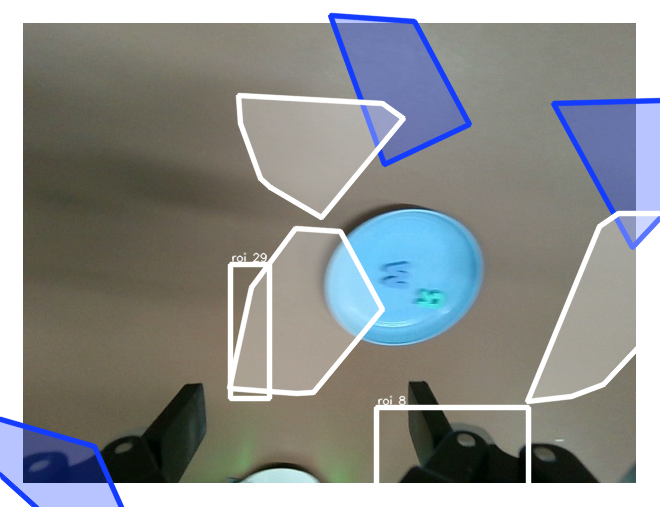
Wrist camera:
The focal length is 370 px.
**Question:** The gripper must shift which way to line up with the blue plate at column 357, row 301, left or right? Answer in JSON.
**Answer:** {"estimate": "right"}

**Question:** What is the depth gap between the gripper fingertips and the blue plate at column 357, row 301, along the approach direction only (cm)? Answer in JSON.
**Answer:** {"estimate_cm": 32.8}

